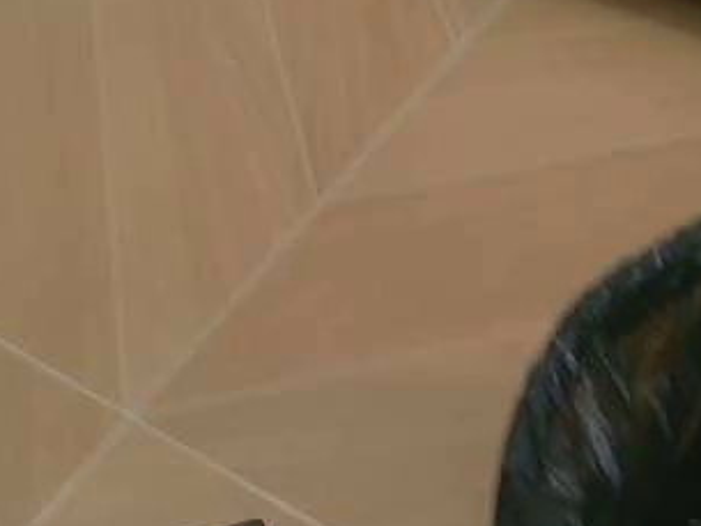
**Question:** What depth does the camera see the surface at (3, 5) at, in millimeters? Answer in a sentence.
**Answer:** The estimated depth of the surface at (3, 5) from the camera is 794 mm.

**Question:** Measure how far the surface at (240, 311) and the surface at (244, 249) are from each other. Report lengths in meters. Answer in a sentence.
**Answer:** Measured point to point, the surface at (240, 311) and the surface at (244, 249) are 0.05 m apart.

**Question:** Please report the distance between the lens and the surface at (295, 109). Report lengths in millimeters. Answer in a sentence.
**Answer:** The distance from the camera to the surface at (295, 109) is 705 mm.

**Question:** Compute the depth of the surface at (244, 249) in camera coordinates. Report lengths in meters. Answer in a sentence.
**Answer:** The depth of the surface at (244, 249) is 0.62 m.

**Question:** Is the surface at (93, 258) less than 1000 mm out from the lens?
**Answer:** yep

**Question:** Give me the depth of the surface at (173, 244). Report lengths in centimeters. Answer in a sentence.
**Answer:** The camera sees the surface at (173, 244) at a depth of 63 cm.

